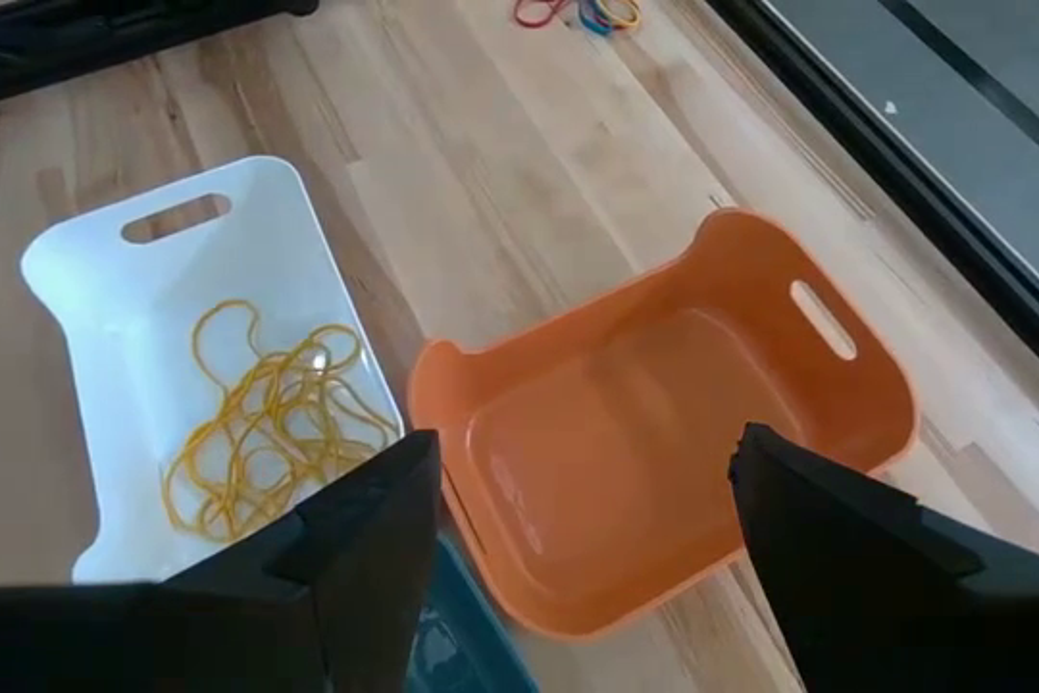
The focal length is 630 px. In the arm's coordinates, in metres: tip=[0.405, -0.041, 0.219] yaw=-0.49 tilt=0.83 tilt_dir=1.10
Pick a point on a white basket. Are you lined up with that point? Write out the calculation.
White basket: at (127, 291)
Where the gripper would land if lowered vertically: (569, 590)
Offset right in the picture ≈ -0.247 m
Offset up in the picture ≈ 0.156 m
Picture right, in the arm's axes = (cos(yaw), sin(yaw)) = (cos(-0.49), sin(-0.49)) = (0.882, -0.471)
Picture up, in the arm's axes = (-sin(yaw), cos(yaw)) = (0.471, 0.882)
Move = offset right × picture right + offset up × picture up = -0.247 × (0.882, -0.471) + 0.156 × (0.471, 0.882) = (-0.144, 0.254) m
Target = tip + move = (0.405, -0.041) + (-0.144, 0.254) = (0.261, 0.213) m
Length of the move = √((-0.144)² + 0.254²) = 0.292 m
Lined up (within 0.02 m)? 0.292 ≥ 0.02, so no
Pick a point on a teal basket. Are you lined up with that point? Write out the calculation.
Teal basket: at (466, 661)
Where the gripper would land if lowered vertically: (569, 590)
Offset right in the picture ≈ -0.050 m
Offset up in the picture ≈ -0.032 m
Picture right, in the arm's axes = (cos(yaw), sin(yaw)) = (cos(-0.49), sin(-0.49)) = (0.882, -0.471)
Picture up, in the arm's axes = (-sin(yaw), cos(yaw)) = (0.471, 0.882)
Move = offset right × picture right + offset up × picture up = -0.050 × (0.882, -0.471) + (-0.032) × (0.471, 0.882) = (-0.059, -0.005) m
Target = tip + move = (0.405, -0.041) + (-0.059, -0.005) = (0.346, -0.046) m
Length of the move = √((-0.059)² + (-0.005)²) = 0.059 m
Lined up (within 0.02 m)? 0.059 ≥ 0.02, so no
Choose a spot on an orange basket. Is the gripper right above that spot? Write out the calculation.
Orange basket: at (589, 416)
Where the gripper would land if lowered vertically: (569, 590)
Offset right in the picture ≈ 0.014 m
Offset up in the picture ≈ 0.091 m
Picture right, in the arm's axes = (cos(yaw), sin(yaw)) = (cos(-0.49), sin(-0.49)) = (0.882, -0.471)
Picture up, in the arm's axes = (-sin(yaw), cos(yaw)) = (0.471, 0.882)
Move = offset right × picture right + offset up × picture up = 0.014 × (0.882, -0.471) + 0.091 × (0.471, 0.882) = (0.055, 0.074) m
Target = tip + move = (0.405, -0.041) + (0.055, 0.074) = (0.460, 0.033) m
Length of the move = √(0.055² + 0.074²) = 0.092 m
Lined up (within 0.02 m)? 0.092 ≥ 0.02, so no
